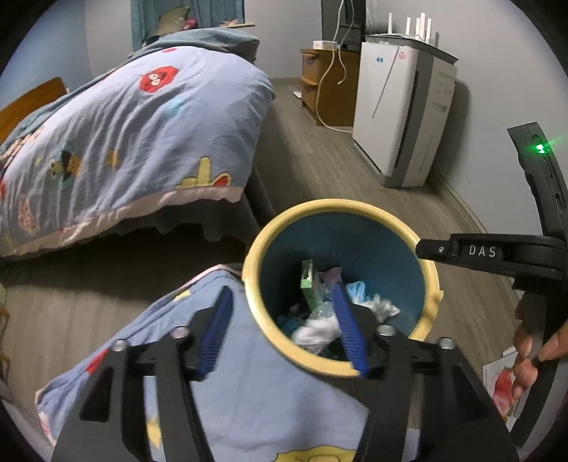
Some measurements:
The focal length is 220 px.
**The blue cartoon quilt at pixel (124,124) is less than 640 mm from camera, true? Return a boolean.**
True

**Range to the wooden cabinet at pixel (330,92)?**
1053 mm

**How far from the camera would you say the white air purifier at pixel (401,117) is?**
592 mm

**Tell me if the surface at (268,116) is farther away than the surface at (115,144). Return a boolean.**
True

